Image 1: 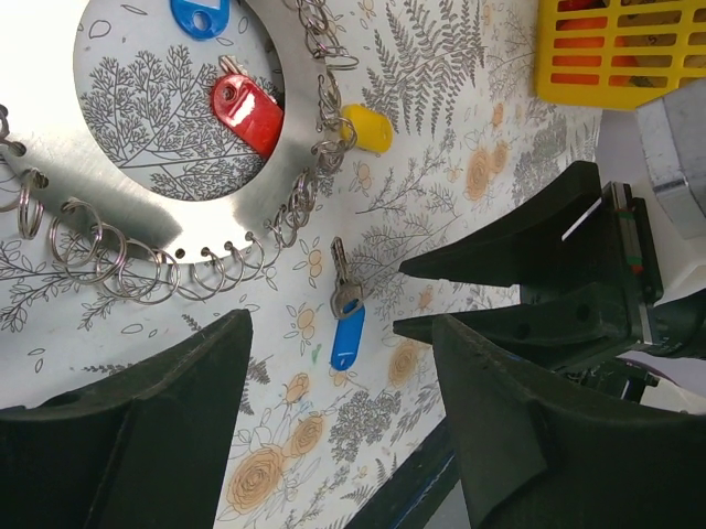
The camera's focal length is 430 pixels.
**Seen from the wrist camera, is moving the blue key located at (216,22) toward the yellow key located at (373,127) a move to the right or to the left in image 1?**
Right.

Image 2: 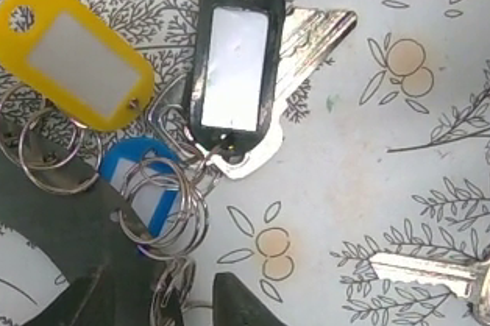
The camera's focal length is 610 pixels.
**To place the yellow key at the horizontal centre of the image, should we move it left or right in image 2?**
Right.

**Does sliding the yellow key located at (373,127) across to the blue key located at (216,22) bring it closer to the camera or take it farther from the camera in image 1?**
Closer.

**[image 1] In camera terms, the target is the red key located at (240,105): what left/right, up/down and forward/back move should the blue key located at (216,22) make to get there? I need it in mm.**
6 mm right / 27 mm down / 16 mm forward.

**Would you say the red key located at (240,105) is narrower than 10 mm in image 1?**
No.

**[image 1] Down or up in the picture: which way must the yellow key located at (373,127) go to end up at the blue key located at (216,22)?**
Up.

